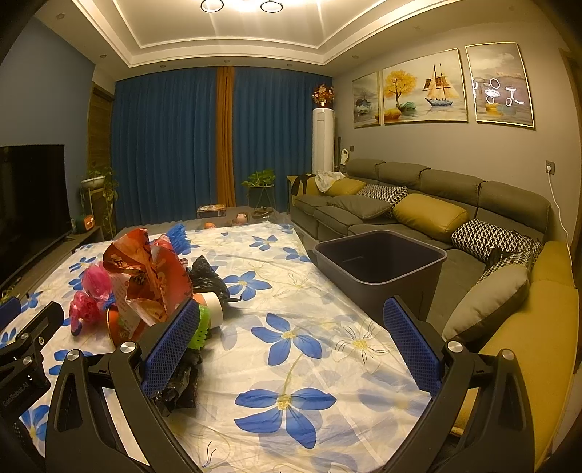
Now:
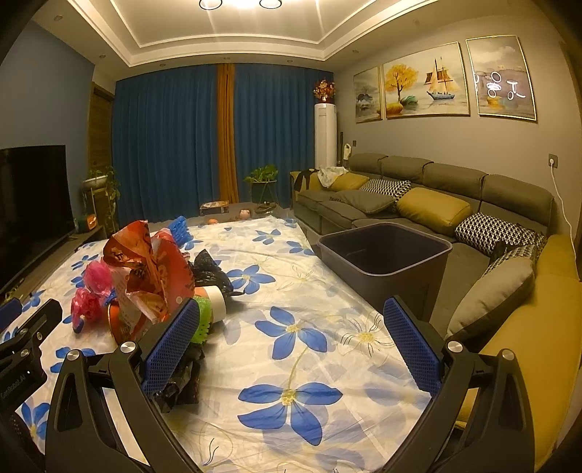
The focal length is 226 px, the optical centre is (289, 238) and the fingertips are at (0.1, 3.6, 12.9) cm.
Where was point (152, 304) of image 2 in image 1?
[151, 311]
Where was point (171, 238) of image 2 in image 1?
[169, 246]
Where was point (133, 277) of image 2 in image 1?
[133, 284]
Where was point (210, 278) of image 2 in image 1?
[207, 284]
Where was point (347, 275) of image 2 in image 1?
[342, 283]
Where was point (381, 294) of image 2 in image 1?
[375, 302]
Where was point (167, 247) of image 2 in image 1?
[166, 255]
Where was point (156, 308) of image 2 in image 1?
[155, 315]
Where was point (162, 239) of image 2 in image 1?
[161, 247]
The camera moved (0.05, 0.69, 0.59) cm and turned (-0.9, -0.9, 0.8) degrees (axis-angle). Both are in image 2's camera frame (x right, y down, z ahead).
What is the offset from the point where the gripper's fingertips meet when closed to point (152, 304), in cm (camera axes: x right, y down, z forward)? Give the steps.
Match in image 1: (151, 311)
Lens distortion: too large to triangulate
Estimated depth ≈ 20.8 cm
Right of the camera ≈ -15.1 cm
Down from the camera ≈ 7.3 cm
From the fingertips = (right, down, depth) - fingertips = (-15.1, 7.3, 20.8) - (0.1, 3.6, 12.9) = (-15.2, 3.7, 7.9) cm
Between the fingers? no
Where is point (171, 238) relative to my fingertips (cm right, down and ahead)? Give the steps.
Match in image 1: (169, 246)
Lens distortion: too large to triangulate
Estimated depth ≈ 24.4 cm
Right of the camera ≈ -14.2 cm
Down from the camera ≈ 0.0 cm
From the fingertips = (right, down, depth) - fingertips = (-14.2, 0.0, 24.4) - (0.1, 3.6, 12.9) = (-14.3, -3.6, 11.5) cm
Between the fingers? no
